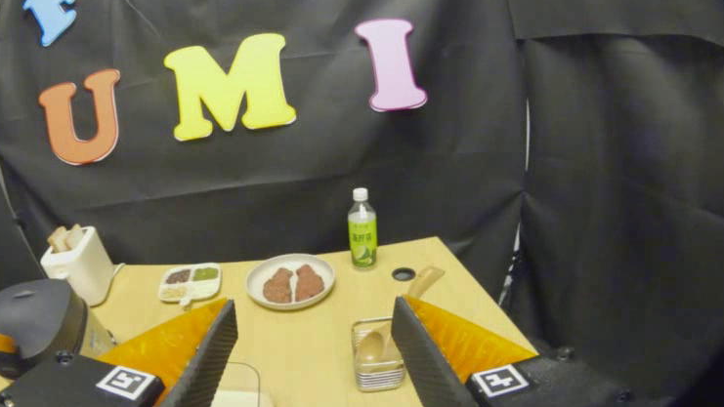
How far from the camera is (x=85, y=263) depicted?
50.8 cm

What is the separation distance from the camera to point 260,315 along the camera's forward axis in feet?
1.90

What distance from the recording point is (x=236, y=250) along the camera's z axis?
890mm

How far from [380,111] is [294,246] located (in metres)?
0.52

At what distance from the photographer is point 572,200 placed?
839 mm

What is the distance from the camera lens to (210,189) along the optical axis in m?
0.82

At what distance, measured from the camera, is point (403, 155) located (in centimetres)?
92.4

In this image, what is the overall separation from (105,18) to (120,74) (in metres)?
0.24

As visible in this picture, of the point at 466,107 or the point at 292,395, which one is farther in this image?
the point at 466,107

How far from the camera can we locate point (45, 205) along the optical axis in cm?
61.2

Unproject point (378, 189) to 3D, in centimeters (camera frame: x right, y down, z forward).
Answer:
(5.0, -4.5, 93.7)

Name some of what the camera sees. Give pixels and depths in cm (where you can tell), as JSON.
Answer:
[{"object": "cooker", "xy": [35, 318]}, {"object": "holder", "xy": [379, 356], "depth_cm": 39.5}]

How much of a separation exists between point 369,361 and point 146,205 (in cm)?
79.6

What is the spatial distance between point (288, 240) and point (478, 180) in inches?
25.65

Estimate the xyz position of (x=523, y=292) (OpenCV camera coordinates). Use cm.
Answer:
(65.3, 40.1, 108.7)

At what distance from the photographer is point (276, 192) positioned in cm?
87.0

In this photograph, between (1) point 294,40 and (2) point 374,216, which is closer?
(2) point 374,216

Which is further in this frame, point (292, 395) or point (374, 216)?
point (374, 216)
